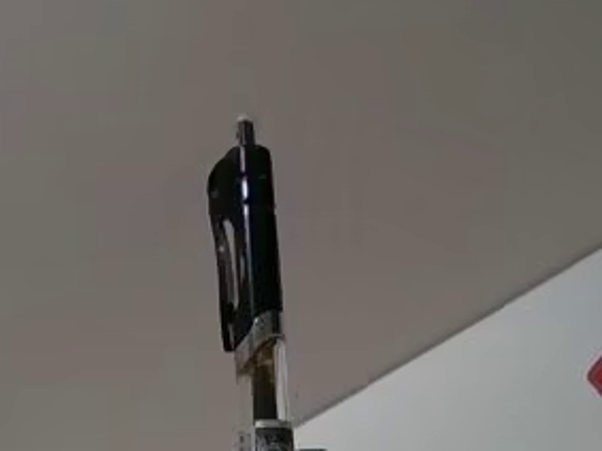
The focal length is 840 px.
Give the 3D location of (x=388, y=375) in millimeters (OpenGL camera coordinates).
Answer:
(53, -94, -533)

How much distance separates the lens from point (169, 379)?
50.4cm

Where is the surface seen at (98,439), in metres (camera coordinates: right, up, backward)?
(-0.124, -0.131, -0.507)

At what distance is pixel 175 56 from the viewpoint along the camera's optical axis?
17.09 inches

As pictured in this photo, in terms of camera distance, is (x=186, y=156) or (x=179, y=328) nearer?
(x=186, y=156)

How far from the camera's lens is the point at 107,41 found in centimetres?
42.2

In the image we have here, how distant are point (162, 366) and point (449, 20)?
25.9 cm

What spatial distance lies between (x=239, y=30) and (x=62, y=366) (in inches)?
8.61

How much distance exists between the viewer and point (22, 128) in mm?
427

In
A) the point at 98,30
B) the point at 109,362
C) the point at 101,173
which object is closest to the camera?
the point at 98,30

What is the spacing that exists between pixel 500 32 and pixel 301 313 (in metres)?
0.199

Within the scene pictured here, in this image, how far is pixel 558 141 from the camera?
51.1 cm

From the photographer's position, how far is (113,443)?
1.675 ft

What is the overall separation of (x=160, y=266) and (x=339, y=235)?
0.106 metres

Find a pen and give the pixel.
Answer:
[252, 247]

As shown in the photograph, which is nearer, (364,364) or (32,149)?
(32,149)

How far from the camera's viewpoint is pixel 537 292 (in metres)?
0.537

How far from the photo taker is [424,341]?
1.773 ft
